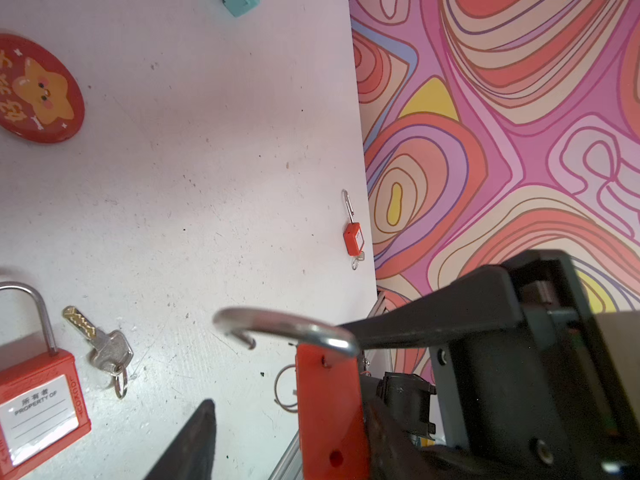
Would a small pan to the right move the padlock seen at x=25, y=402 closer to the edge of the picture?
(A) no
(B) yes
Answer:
(B) yes
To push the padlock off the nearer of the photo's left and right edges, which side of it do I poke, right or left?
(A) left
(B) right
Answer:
(B) right
